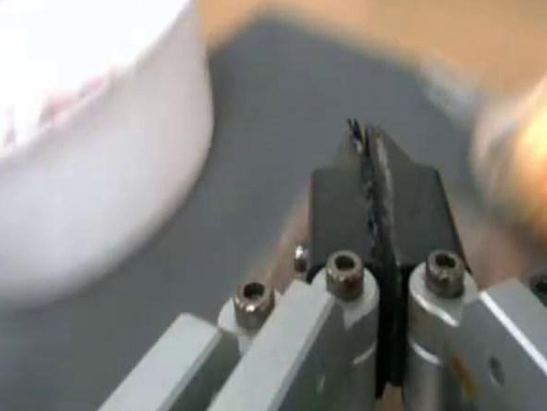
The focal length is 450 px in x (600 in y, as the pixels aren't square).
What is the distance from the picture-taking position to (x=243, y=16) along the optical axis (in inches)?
18.38

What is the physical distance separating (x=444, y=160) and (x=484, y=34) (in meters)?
0.116

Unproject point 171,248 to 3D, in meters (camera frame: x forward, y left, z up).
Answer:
(0.287, 0.061, -0.019)

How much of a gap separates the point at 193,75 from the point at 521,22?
24.4 cm

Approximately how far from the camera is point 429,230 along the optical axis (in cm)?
10.3

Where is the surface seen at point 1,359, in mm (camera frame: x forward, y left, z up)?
(277, 150, -63)

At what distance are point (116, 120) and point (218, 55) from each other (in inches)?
7.50

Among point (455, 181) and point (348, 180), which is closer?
point (348, 180)

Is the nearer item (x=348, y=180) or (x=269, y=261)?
(x=348, y=180)

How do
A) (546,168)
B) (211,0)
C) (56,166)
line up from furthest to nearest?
(211,0), (56,166), (546,168)

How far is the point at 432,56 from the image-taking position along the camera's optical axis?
0.325m

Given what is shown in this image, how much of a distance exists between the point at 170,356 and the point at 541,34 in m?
0.327

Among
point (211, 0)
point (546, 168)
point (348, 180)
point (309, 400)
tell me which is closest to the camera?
point (309, 400)

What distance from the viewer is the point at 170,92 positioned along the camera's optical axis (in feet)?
0.927

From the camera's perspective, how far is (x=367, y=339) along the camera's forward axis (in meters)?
0.092

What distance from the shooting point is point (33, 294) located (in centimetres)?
29.6

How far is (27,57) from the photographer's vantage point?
399 millimetres

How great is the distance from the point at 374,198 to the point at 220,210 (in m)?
0.188

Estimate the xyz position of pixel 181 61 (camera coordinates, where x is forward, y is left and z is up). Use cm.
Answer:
(28.5, 5.7, 6.8)

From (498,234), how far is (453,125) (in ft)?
0.243

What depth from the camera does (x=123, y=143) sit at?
263 mm

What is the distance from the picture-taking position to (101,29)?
411 millimetres
